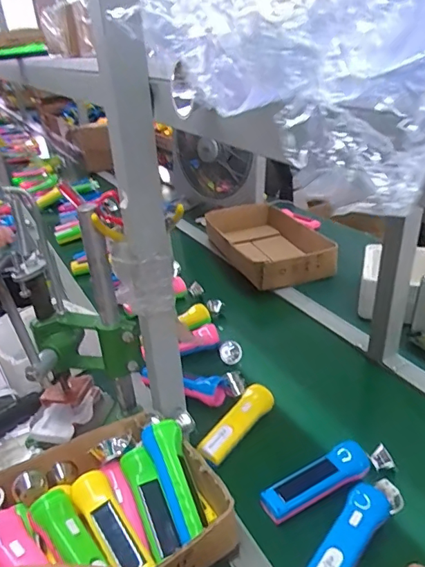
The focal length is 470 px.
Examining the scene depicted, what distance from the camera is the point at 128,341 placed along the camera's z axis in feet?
2.163

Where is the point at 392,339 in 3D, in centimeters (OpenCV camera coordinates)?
(32.8, 10.4, 87.0)

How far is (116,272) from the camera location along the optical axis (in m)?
0.623

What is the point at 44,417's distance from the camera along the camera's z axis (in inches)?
28.73

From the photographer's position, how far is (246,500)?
719mm

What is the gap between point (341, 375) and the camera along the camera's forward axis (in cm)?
93.0

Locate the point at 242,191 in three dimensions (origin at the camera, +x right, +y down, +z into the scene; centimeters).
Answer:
(9.4, -29.2, 156.6)

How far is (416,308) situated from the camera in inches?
36.02

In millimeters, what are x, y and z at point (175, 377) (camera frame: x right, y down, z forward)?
(-52, 134, 652)

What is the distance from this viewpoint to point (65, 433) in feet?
2.347

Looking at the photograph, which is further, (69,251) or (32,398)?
(69,251)

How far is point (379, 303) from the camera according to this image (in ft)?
2.868

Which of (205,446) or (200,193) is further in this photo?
(200,193)

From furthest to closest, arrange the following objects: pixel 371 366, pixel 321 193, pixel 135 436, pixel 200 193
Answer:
pixel 321 193, pixel 200 193, pixel 371 366, pixel 135 436

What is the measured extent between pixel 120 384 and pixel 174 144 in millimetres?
1356

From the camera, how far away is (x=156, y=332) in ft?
2.040

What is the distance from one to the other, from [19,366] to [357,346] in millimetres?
647

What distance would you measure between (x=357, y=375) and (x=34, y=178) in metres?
1.924

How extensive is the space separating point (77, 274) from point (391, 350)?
2.777ft

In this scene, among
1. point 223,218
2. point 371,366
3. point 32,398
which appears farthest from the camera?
point 223,218

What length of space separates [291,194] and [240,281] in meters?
0.719

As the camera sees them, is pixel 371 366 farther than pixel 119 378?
Yes

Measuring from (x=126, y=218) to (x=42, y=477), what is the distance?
361 mm
